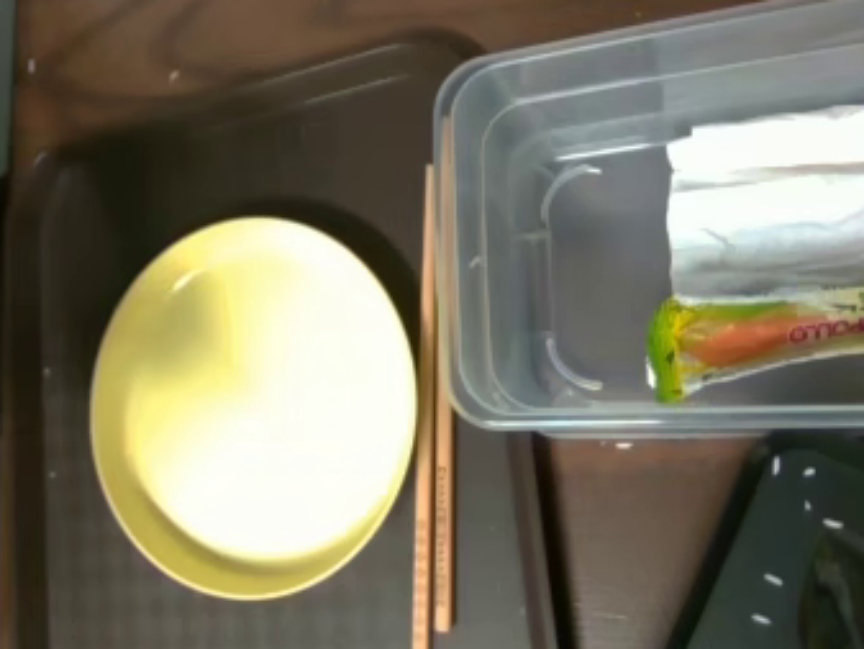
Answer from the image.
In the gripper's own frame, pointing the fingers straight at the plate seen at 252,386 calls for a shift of 6.7 cm left and 14.9 cm down.
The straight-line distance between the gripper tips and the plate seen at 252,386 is 34.1 cm.
